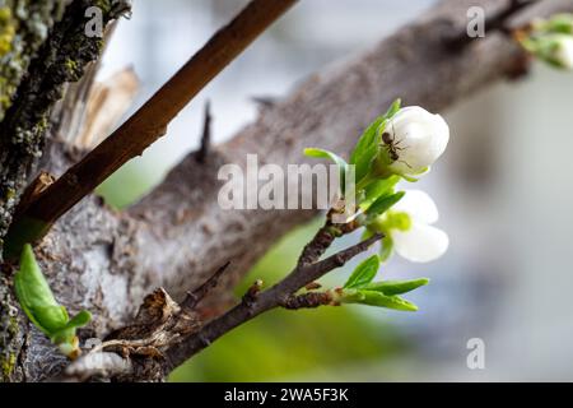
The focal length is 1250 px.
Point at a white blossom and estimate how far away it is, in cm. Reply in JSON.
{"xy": [418, 228], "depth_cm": 19.2}
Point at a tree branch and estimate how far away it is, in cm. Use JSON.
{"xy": [264, 302], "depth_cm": 17.6}
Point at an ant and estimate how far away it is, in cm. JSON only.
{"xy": [392, 145], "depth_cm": 17.3}
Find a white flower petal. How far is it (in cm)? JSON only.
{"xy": [417, 139], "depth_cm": 16.9}
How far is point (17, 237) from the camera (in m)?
0.18
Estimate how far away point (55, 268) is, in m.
0.19
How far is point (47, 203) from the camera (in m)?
0.17
